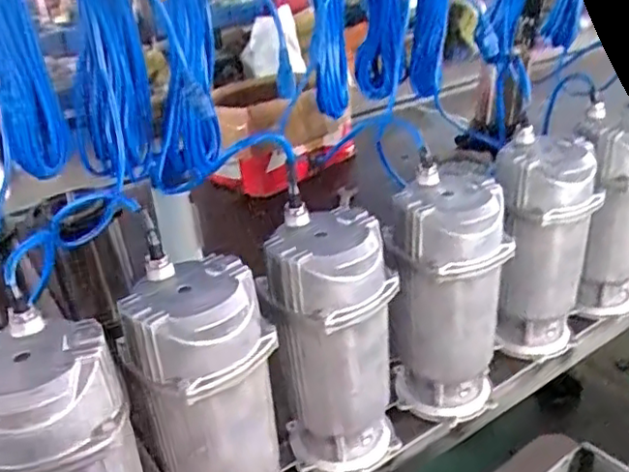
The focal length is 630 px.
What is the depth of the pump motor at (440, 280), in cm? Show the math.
Edge pixels: (448, 169), (466, 418)
True span ≈ 30.4 cm
Span in pixels = √((466 - 448)² + (418 - 169)²) = 250 px
Depth = focal length · true span / span in pixels = 630 · 30.4 / 250 = 76.6 cm
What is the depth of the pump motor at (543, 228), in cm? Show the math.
Edge pixels: (531, 125), (533, 359)
True span ≈ 32.2 cm
Span in pixels = √((533 - 531)² + (359 - 125)²) = 234 px
Depth = focal length · true span / span in pixels = 630 · 32.2 / 234 = 86.7 cm
